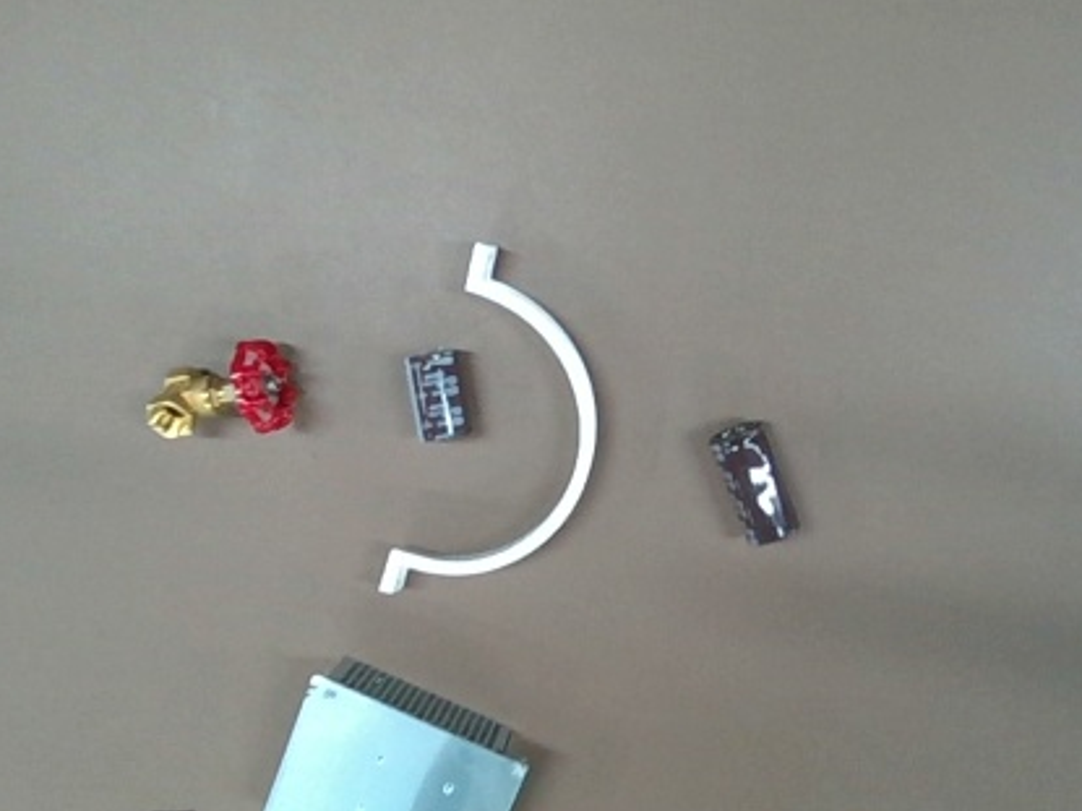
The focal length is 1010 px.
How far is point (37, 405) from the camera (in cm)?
58.8
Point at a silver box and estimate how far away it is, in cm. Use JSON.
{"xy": [400, 778], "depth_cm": 56.9}
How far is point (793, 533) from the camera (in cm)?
55.5
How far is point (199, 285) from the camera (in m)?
0.565
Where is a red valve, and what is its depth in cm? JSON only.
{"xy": [267, 389], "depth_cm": 53.2}
